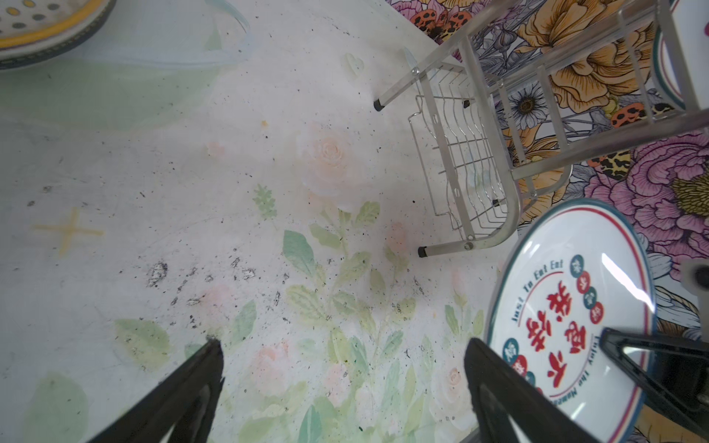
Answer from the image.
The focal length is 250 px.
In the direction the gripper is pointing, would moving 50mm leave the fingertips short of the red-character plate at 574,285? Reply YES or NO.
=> YES
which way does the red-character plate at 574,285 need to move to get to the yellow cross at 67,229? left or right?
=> left
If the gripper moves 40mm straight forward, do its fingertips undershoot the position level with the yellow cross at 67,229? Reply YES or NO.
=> YES
